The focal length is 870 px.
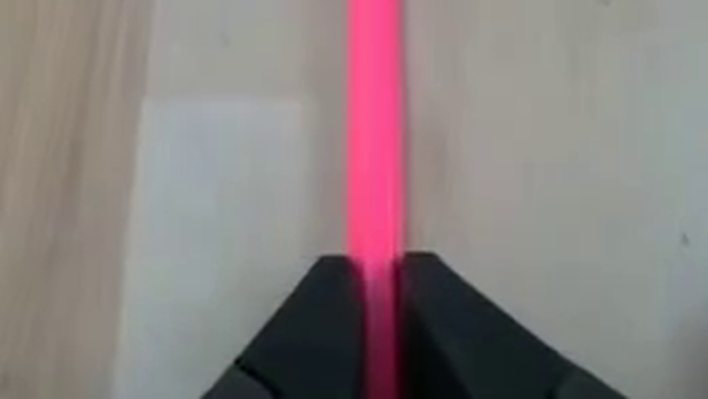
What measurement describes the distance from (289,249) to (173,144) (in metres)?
0.021

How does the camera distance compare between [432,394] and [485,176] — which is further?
[485,176]

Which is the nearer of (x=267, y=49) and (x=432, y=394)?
(x=432, y=394)

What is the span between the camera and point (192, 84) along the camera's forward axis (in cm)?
11.6

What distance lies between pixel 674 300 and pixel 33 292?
7.7 centimetres

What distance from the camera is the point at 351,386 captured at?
0.072 m

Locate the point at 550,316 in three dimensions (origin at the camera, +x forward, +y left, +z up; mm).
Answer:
(104, -23, -13)

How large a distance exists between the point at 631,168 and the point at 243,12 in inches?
2.17

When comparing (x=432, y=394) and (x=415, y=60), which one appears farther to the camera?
(x=415, y=60)

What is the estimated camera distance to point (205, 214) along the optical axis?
0.110m

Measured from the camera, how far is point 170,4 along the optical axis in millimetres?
120

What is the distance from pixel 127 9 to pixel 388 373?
0.206 feet

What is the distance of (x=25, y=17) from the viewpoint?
0.396 ft

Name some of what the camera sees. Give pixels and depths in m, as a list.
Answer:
- thin pink pencil [372, 60]: 0.115 m

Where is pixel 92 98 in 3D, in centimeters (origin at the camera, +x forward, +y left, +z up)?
(11.6, 3.6, 1.4)

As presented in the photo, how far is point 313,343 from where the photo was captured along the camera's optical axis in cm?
8.0

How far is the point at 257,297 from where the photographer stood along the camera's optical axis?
0.348 ft

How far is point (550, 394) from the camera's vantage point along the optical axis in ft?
0.234
